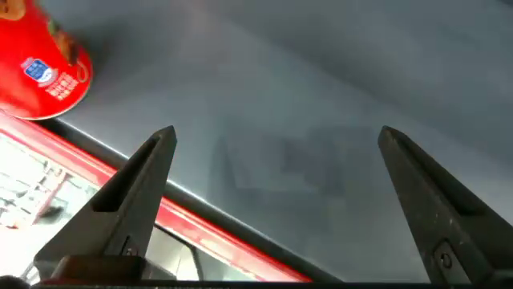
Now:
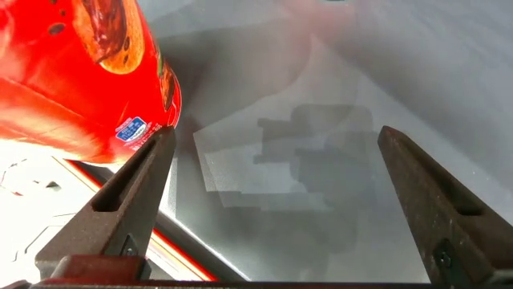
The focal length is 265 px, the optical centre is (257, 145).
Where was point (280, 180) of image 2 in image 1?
[153, 92]
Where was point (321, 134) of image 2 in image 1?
[183, 58]
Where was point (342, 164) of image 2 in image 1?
[202, 76]
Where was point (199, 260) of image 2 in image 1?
[94, 153]
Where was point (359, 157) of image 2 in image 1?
[215, 70]
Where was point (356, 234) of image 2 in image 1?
[215, 122]
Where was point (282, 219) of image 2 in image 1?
[156, 118]
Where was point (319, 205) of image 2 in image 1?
[185, 105]
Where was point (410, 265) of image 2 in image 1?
[260, 138]
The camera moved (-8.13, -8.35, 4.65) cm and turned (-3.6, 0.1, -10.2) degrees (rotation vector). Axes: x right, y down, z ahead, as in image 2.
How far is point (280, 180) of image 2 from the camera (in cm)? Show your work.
In image 1: (153, 92)
Lens distortion: small
Without the rotation = (153, 92) rotated by (3.6, -0.1, 10.2) degrees = (163, 56)
Shift in y = 56 − 180 = -124 px
Pixels from centre = 56 − 145 = -89 px
Depth = (focal length × move down − pixels from centre × move ahead) ÷ shift = (265 × (-8.35) − (-89) × 4.65) ÷ (-124) = (-2212.75 − (-413.85)) ÷ (-124) = -1798.9 ÷ (-124) = 14.5 cm
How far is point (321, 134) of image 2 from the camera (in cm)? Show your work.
In image 1: (183, 58)
Lens distortion: small
Without the rotation = (183, 58) rotated by (3.6, -0.1, 10.2) degrees = (199, 27)
Shift in x = 199 − 321 = -122 px
Pixels from centre = 199 − 257 = -58 px
Depth = (focal length × move right − pixels from centre × move ahead) ÷ shift = (265 × (-8.13) − (-58) × 4.65) ÷ (-122) = (-2154.45 − (-269.7)) ÷ (-122) = -1884.75 ÷ (-122) = 15.4 cm
